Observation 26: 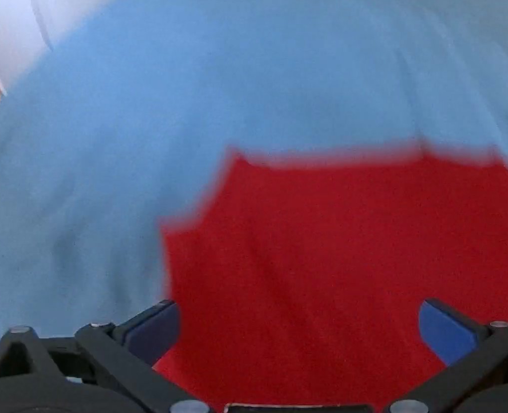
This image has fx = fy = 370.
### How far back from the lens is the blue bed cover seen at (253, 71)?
38.5 cm

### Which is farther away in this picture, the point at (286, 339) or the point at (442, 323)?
the point at (286, 339)

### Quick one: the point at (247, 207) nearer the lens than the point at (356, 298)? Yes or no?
no

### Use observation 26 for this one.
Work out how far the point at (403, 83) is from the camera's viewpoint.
35.6 cm

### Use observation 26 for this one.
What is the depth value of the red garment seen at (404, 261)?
21.4 cm

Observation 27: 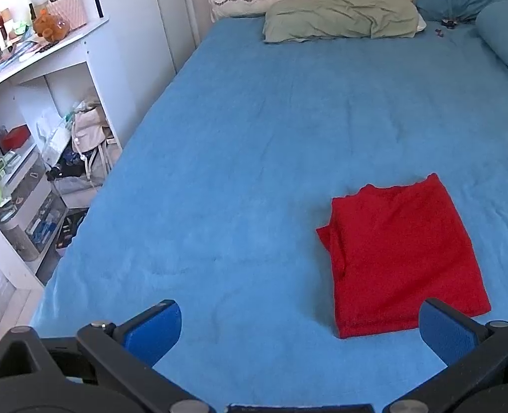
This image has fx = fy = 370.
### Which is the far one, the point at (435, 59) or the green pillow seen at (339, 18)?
the green pillow seen at (339, 18)

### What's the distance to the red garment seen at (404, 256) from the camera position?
52.3 cm

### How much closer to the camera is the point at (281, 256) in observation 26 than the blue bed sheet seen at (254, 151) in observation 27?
57.8 cm

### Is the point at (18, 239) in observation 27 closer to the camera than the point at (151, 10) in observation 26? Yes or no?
no

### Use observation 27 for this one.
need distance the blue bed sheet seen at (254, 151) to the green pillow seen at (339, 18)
84.6 cm

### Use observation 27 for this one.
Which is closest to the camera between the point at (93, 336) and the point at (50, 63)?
the point at (93, 336)

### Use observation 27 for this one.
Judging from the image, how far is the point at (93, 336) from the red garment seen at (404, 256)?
51.3 cm

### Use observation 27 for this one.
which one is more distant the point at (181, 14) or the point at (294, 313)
the point at (181, 14)

